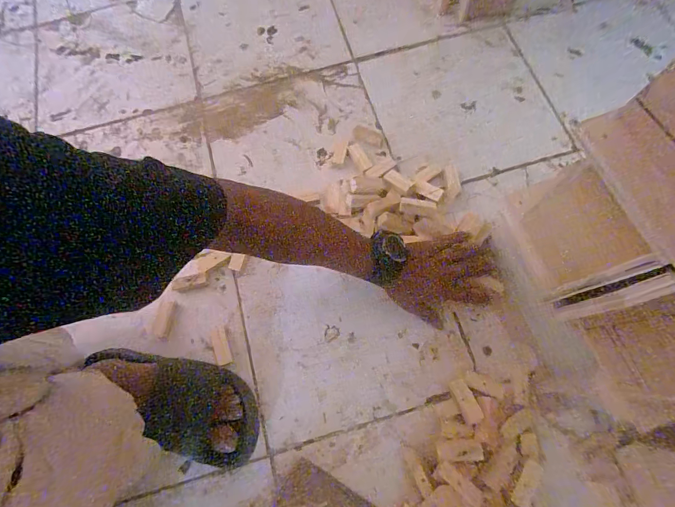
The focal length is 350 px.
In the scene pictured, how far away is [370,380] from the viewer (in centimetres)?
48.7

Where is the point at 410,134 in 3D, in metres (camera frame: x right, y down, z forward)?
(0.126, -0.207, 0.601)

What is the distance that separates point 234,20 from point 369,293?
61.3cm

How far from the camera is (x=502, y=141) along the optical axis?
590mm

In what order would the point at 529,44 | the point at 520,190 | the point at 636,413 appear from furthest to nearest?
1. the point at 529,44
2. the point at 520,190
3. the point at 636,413

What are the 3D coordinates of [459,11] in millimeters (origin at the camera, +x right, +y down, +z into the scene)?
(226, -448, 644)

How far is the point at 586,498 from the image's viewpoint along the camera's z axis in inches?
16.73

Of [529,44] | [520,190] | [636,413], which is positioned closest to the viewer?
[636,413]

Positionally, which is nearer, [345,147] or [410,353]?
[410,353]

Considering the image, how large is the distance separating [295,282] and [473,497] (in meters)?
0.350

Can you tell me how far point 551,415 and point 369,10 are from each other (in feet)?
2.503

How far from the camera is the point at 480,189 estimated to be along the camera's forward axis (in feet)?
1.862

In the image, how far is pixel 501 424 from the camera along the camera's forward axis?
1.401 ft

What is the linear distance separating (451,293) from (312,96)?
0.420 metres

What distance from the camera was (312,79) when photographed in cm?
64.2

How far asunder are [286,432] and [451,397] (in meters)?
0.224

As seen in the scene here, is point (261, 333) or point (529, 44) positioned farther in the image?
point (529, 44)

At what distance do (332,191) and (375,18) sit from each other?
15.44 inches

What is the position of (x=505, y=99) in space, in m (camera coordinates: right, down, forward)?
(0.297, -0.272, 0.616)

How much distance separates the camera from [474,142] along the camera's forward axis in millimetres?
589

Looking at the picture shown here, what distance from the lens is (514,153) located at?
0.583m

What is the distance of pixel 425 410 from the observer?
18.11 inches
